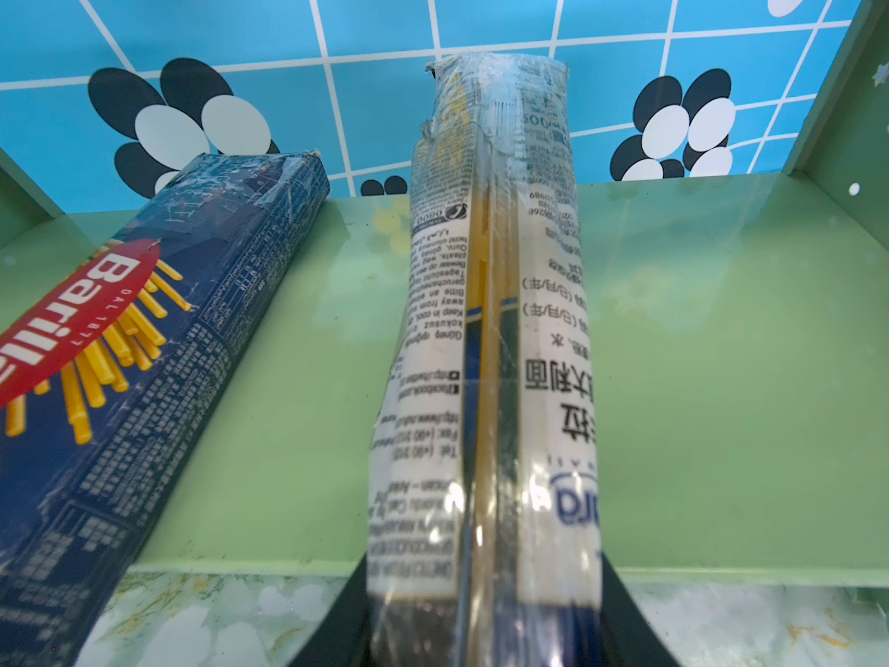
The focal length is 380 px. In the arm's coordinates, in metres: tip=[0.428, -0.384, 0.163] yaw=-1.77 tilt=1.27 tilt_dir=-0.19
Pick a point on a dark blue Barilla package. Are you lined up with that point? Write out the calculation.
Dark blue Barilla package: pixel (61, 432)
Where the gripper would land if lowered vertically: (478, 553)
Gap right in the picture ≈ -0.112 m
Gap up in the picture ≈ 0.020 m
Picture right, in the arm's axes = (cos(yaw), sin(yaw)) = (cos(-1.77), sin(-1.77)) = (-0.198, -0.980)
Picture up, in the arm's axes = (-sin(yaw), cos(yaw)) = (0.980, -0.198)
Move = gap right * picture right + gap up * picture up = -0.112 * (-0.198, -0.980) + 0.020 * (0.980, -0.198) = (0.042, 0.106) m
New position = tip + move = (0.428, -0.384) + (0.042, 0.106) = (0.470, -0.278) m
Length of the move = sqrt(0.042^2 + 0.106^2) = 0.114 m
Lined up (within 0.02 m)? 0.114 >= 0.02, so no
